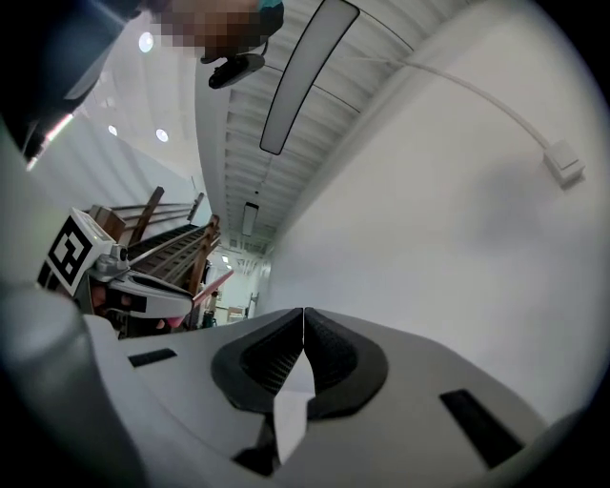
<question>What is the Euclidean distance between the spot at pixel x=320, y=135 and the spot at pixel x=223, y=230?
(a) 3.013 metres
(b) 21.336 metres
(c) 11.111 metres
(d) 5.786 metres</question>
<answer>(a)</answer>
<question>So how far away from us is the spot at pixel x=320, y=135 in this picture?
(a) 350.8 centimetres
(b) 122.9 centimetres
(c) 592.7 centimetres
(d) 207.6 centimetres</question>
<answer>(b)</answer>
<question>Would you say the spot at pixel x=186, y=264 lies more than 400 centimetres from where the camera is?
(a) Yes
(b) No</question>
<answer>(b)</answer>
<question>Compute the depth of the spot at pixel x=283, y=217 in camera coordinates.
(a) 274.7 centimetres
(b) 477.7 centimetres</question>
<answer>(a)</answer>
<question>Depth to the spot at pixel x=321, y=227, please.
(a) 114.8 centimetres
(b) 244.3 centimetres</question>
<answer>(a)</answer>
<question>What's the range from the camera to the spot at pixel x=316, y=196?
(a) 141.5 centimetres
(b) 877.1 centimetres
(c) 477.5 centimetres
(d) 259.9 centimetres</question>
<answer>(a)</answer>
